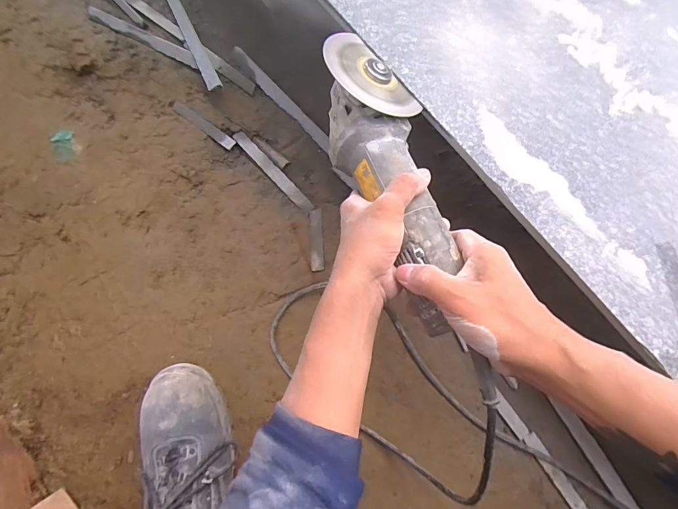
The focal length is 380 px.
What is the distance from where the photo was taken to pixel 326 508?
260mm

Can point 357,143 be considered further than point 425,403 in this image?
No

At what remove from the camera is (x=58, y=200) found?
1.928 feet

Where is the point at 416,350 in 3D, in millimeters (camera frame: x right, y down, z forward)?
(106, 130, 516)

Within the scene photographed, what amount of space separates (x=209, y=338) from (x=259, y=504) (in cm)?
33.1

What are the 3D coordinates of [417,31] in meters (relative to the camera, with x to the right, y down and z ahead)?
(0.078, -0.222, 0.378)

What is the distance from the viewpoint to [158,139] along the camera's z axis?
605mm

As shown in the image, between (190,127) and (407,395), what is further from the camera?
(190,127)

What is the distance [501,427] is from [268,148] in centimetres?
52.2

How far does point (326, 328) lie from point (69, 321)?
0.48 metres

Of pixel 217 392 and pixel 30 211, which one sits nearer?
pixel 217 392

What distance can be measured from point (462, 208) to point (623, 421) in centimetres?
37.0

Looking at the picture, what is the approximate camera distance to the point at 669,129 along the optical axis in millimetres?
351

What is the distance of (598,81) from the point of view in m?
0.36

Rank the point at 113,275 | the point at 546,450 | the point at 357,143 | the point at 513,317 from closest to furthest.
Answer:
the point at 513,317, the point at 357,143, the point at 546,450, the point at 113,275

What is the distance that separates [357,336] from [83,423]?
495 mm

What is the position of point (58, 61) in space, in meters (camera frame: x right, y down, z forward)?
(-0.459, -0.315, 0.620)

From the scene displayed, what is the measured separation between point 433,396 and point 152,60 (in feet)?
2.20

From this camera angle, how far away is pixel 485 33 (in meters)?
0.37

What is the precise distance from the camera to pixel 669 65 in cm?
36.0

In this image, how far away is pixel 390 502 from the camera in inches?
19.32

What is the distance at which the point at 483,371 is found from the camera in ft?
0.96

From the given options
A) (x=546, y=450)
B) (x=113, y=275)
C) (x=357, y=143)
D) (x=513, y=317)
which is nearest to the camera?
(x=513, y=317)
